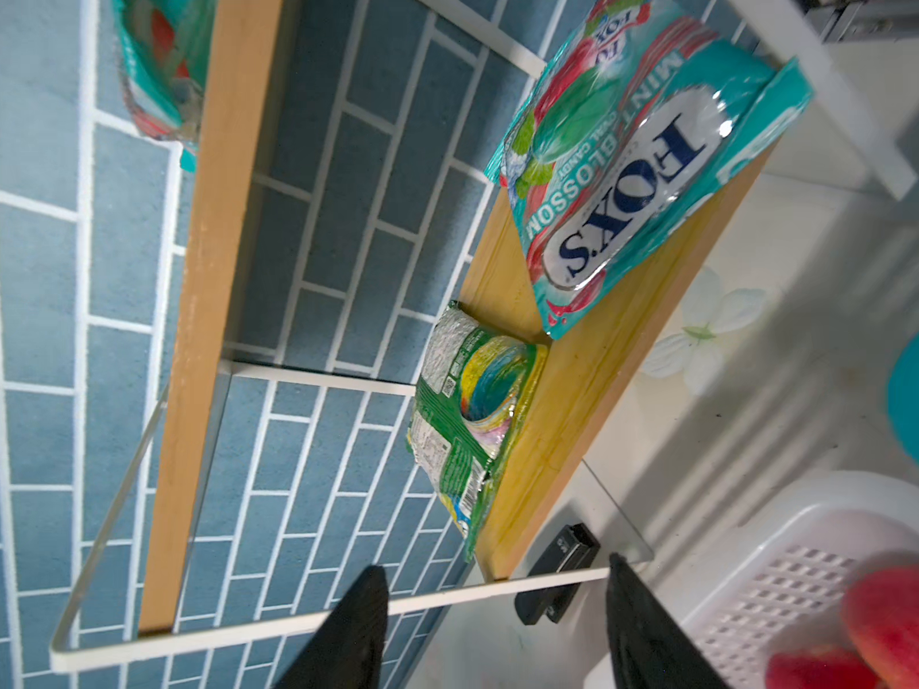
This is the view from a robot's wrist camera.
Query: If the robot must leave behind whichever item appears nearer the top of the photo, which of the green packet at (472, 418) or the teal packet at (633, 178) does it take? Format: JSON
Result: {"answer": "the green packet"}
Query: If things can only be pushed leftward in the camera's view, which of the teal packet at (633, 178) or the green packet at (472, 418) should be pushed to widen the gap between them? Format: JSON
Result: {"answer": "the green packet"}
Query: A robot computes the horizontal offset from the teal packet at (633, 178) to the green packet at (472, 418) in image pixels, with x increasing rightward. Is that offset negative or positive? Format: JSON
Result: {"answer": "negative"}
